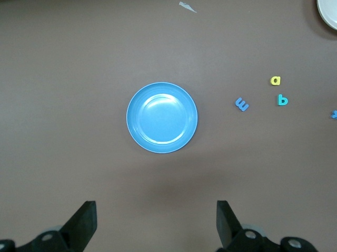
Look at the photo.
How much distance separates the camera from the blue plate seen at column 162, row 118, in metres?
0.583 metres
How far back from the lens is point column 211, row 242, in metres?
0.619 metres
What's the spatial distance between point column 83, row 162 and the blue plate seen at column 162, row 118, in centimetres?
27.1 centimetres
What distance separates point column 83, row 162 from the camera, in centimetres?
60.8 centimetres
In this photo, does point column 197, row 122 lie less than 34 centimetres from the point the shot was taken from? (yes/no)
no
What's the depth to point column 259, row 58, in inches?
22.4 inches
